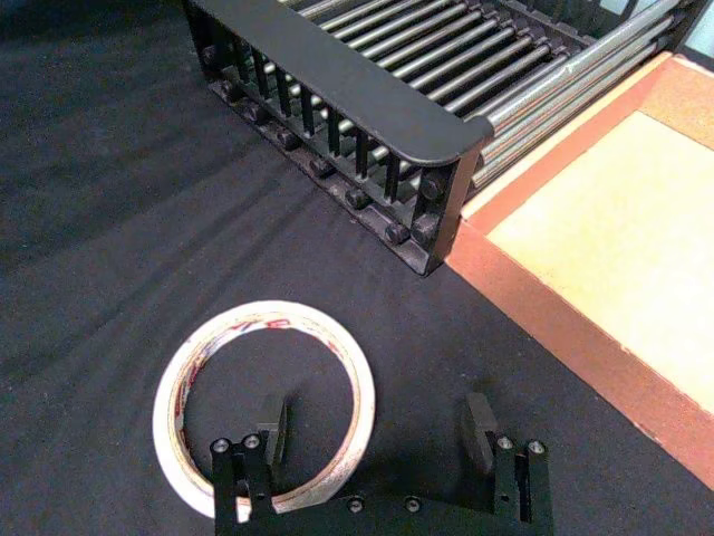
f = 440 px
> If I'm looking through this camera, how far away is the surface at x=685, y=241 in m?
0.237 m
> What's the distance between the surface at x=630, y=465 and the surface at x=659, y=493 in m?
0.013 m
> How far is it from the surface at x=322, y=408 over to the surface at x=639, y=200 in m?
0.214 m
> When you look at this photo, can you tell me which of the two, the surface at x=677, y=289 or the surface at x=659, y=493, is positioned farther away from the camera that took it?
The surface at x=677, y=289
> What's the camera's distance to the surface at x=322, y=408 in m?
0.188 m
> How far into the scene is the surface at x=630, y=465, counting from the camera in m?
0.178 m
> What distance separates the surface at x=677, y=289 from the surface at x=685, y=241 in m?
0.034 m
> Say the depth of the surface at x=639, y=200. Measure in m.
0.253 m
